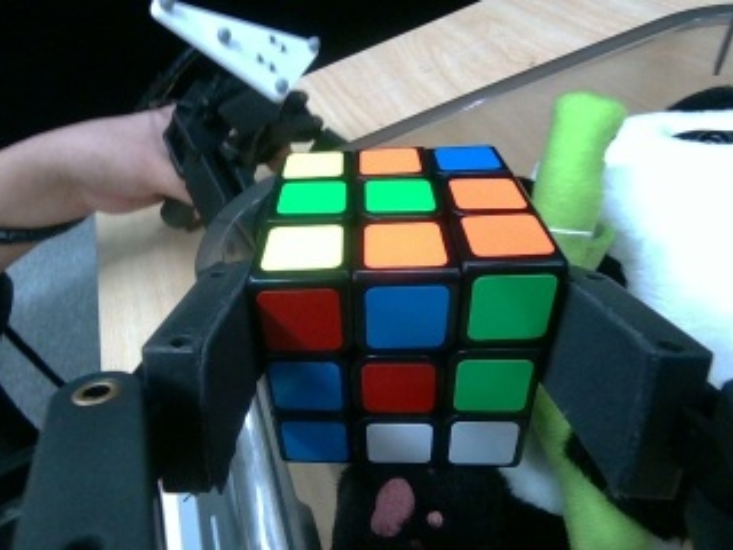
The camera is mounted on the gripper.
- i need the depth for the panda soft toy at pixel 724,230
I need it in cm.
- 14.4 cm
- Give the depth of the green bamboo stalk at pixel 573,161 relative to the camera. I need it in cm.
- 13.9 cm
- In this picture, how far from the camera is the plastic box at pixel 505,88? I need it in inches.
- 7.7 in
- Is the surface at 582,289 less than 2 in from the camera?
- Nope
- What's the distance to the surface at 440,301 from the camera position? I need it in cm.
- 8.6 cm
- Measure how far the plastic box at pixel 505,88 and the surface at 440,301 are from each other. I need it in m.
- 0.140 m
